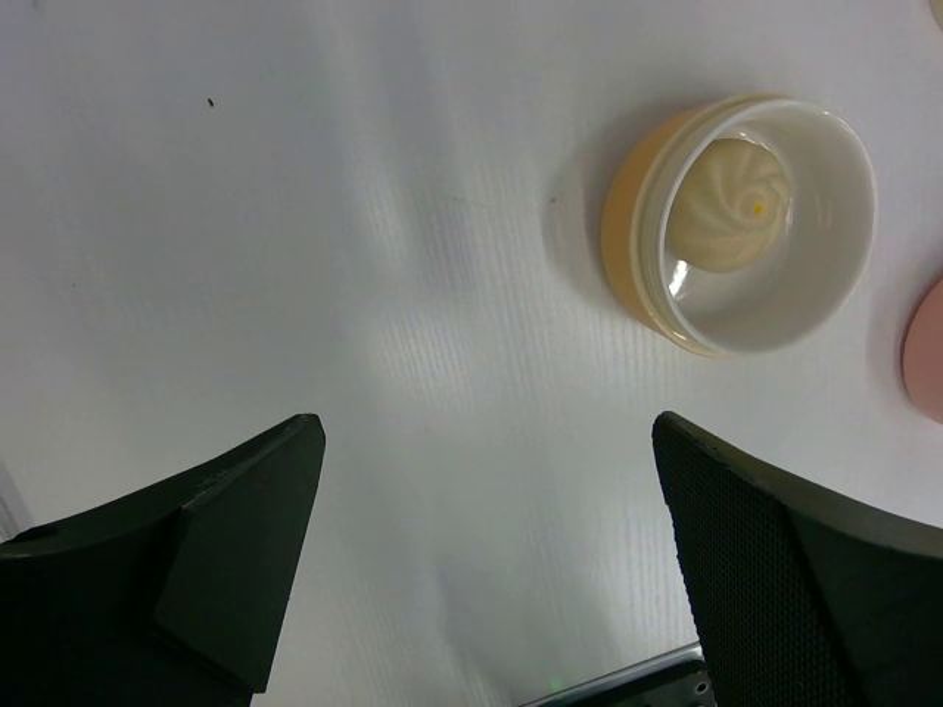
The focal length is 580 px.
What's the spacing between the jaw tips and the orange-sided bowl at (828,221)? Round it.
That's about 9 inches.
